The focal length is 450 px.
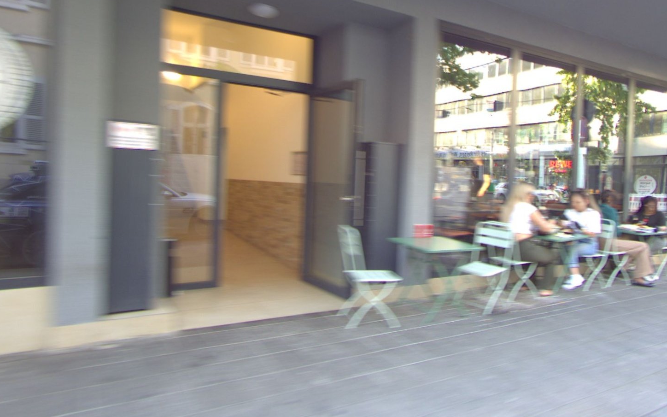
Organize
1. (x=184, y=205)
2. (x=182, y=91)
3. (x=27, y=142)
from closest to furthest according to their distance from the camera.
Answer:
(x=27, y=142) → (x=182, y=91) → (x=184, y=205)

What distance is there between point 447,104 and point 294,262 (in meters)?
6.20

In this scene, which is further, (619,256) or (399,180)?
(619,256)

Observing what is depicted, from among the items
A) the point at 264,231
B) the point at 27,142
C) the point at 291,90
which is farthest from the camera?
the point at 264,231

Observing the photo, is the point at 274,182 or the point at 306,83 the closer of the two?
the point at 306,83

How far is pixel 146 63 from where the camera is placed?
4110mm

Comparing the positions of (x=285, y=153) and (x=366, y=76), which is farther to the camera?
(x=285, y=153)

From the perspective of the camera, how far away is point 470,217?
6.02 m

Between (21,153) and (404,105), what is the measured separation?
12.0ft

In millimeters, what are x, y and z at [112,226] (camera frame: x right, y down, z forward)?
(-1810, 141, 3751)

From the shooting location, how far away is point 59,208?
344 cm

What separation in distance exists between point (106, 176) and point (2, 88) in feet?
2.99

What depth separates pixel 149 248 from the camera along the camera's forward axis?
4.27 m

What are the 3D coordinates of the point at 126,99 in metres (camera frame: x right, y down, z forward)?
(-1.87, -0.95, 4.10)

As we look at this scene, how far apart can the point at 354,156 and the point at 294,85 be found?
147 centimetres

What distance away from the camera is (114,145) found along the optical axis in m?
3.74

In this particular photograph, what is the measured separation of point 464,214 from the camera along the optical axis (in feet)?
19.9

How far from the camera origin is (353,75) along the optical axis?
17.4 ft

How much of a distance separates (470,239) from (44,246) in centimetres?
431

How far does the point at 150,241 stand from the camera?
14.2 feet

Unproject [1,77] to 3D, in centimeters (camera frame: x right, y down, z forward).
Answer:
(-238, -91, 325)

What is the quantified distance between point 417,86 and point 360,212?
4.99 feet

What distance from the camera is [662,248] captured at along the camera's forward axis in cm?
697
